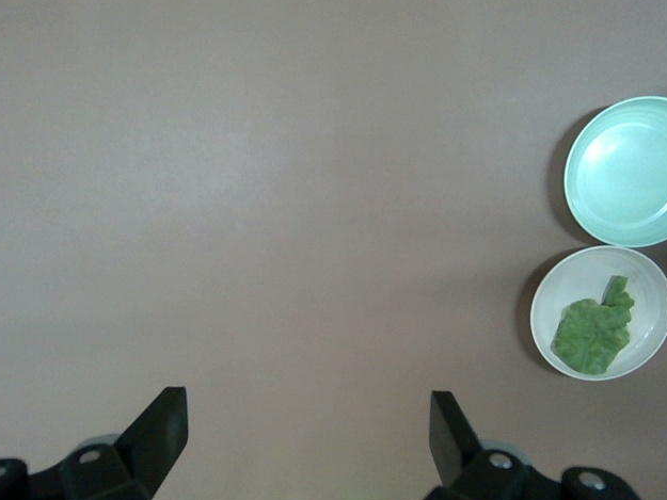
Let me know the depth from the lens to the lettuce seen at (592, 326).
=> 59.2 centimeters.
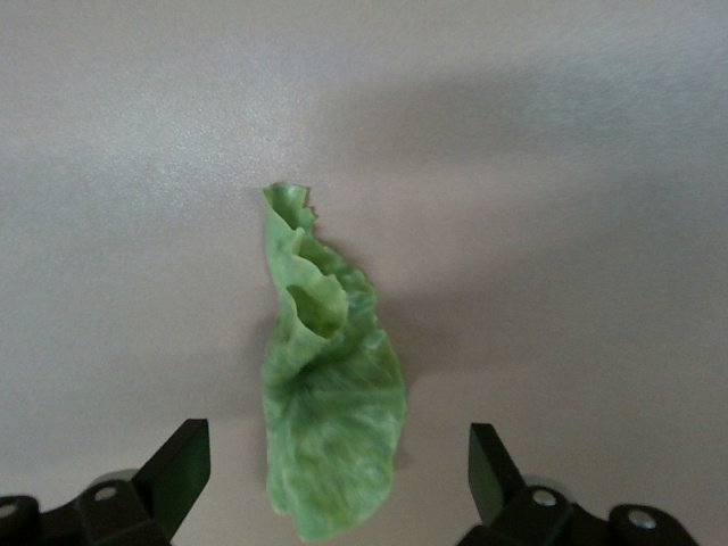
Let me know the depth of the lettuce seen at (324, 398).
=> 20.0 centimeters.
